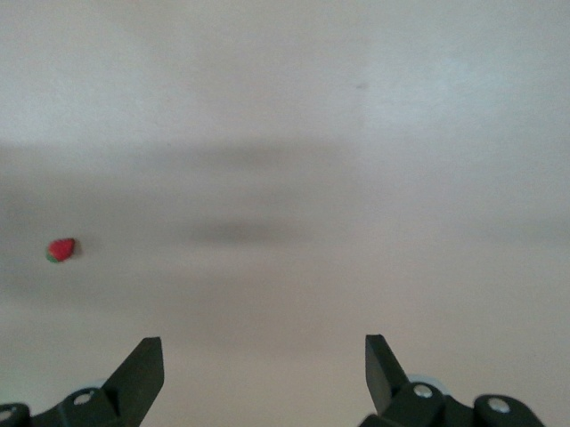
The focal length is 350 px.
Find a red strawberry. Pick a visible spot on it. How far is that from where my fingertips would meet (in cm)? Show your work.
Where the fingertips would meet: at (264, 340), depth ~ 16.4 cm
Red strawberry: at (60, 249), depth ~ 50.5 cm
Ahead = object depth - fingertip depth = 50.5 - 16.4 = 34.1 cm
Right of the fingertips ~ -32.5 cm
Down from the fingertips ~ -0.8 cm
Straight-line distance = sqrt(ahead**2 + right**2 + down**2) = sqrt(34.1**2 + (-32.5)**2 + (-0.8)**2) = 47.1 cm
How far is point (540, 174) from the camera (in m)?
0.395
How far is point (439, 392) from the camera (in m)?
0.104
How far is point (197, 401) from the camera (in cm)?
55.6
